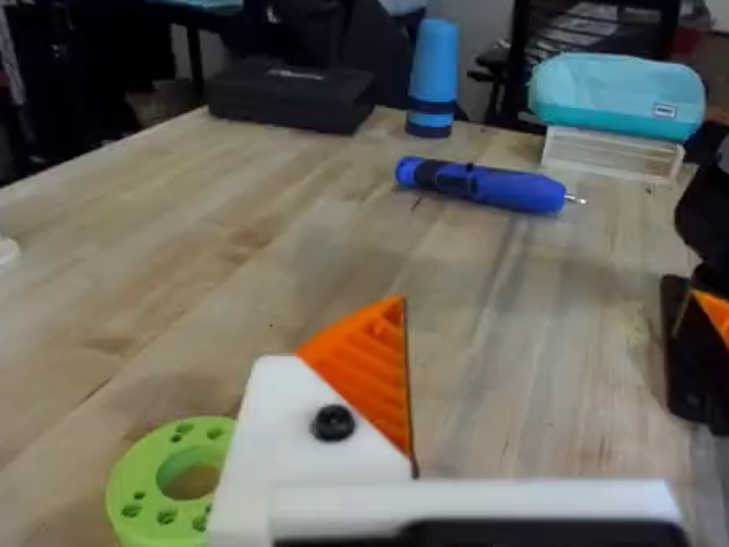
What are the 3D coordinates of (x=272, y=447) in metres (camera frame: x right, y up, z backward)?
(-0.019, -0.037, -0.125)

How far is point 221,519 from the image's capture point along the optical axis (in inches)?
4.31

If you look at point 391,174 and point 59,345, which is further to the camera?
point 391,174

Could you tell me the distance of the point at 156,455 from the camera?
1.124ft

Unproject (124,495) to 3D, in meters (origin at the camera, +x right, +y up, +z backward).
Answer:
(-0.128, -0.119, -0.320)

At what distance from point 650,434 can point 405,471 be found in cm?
34.3

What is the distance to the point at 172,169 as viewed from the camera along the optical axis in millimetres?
740

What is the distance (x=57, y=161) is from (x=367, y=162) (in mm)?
2257

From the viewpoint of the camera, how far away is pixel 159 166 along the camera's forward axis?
74.3 centimetres

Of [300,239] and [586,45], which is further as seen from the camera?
[586,45]

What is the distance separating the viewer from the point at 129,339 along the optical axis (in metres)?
0.460

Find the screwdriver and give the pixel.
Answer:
(480, 183)

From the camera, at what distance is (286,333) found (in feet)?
1.548

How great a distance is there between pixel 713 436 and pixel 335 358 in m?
0.357

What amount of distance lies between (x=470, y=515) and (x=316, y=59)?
175.9cm

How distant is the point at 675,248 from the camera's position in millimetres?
622

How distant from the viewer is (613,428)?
0.394 metres

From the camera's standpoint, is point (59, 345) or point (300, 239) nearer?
point (59, 345)
